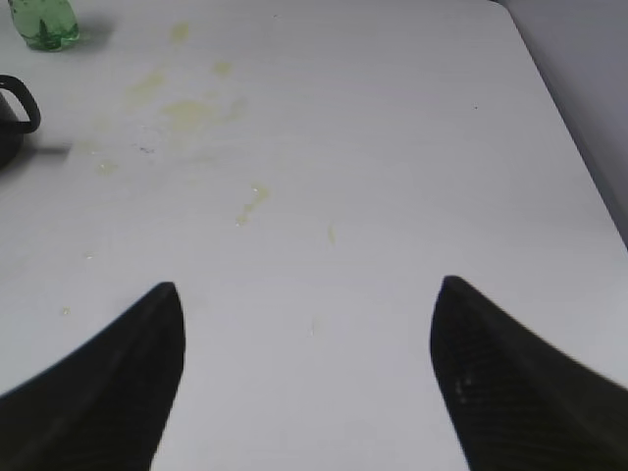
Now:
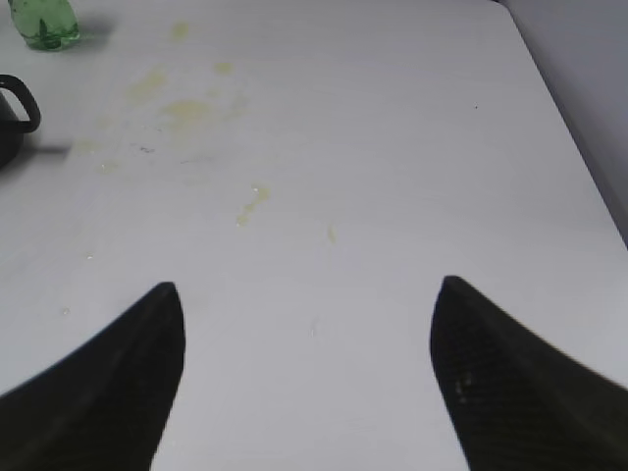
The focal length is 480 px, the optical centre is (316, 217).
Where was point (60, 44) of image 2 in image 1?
[60, 45]
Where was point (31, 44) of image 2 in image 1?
[32, 45]
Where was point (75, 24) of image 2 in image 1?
[74, 24]
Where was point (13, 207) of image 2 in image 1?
[13, 207]
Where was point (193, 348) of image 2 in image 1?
[192, 348]
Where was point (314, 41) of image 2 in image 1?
[314, 42]
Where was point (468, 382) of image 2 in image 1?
on the gripper
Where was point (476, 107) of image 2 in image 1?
[475, 107]
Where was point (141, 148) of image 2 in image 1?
[141, 149]
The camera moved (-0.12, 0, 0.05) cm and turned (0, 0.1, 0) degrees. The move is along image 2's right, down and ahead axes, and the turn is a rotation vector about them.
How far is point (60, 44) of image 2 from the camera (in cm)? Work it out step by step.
Same point in image 1: (60, 45)
Lens distortion: small
Without the rotation = (60, 45) rotated by (0, -0.1, 0) degrees = (59, 45)
Disparity in x = 59 - 60 = -1 px, too small to triangulate
Depth ~ 52.5 cm
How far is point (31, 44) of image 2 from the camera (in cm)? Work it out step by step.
Same point in image 1: (32, 45)
Lens distortion: small
Without the rotation = (32, 45) rotated by (0, -0.1, 0) degrees = (31, 45)
Disparity in y = 45 - 44 = 1 px, too small to triangulate
Depth ~ 51.8 cm
